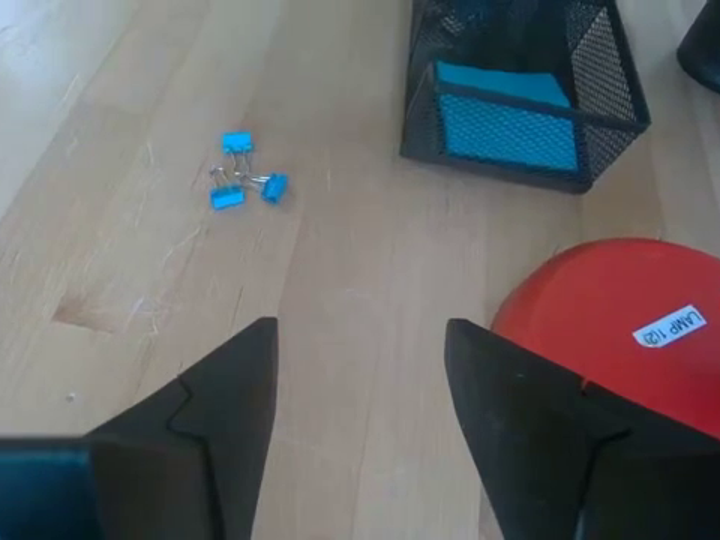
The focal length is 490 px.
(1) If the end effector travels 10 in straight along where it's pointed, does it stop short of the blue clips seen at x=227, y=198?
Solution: No.
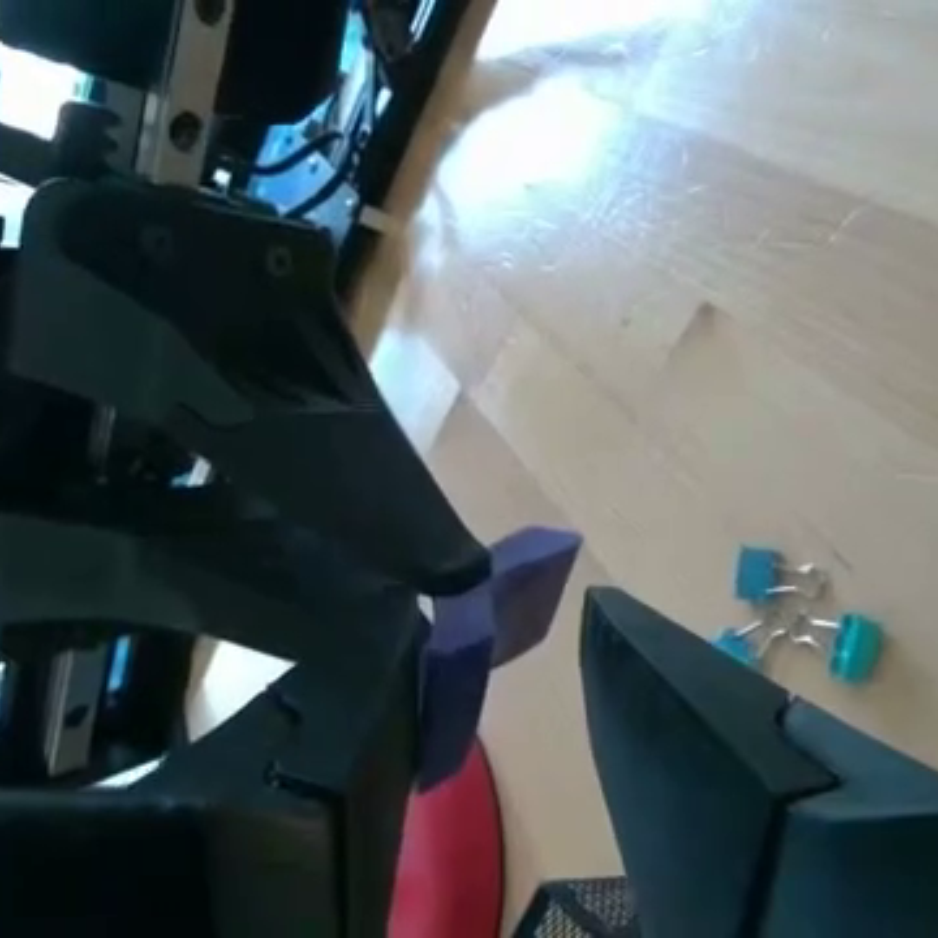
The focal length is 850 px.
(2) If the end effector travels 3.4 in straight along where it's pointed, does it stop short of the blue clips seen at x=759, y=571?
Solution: Yes.
